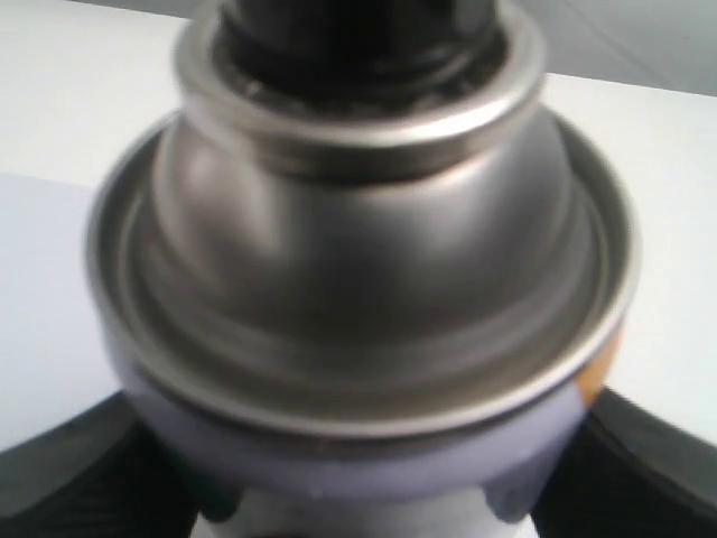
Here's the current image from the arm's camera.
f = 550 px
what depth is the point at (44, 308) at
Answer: 21 centimetres
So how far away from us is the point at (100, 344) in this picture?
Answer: 20 centimetres
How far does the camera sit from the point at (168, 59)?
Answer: 34 centimetres
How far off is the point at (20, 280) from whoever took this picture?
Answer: 22 centimetres
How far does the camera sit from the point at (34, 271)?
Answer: 22 centimetres
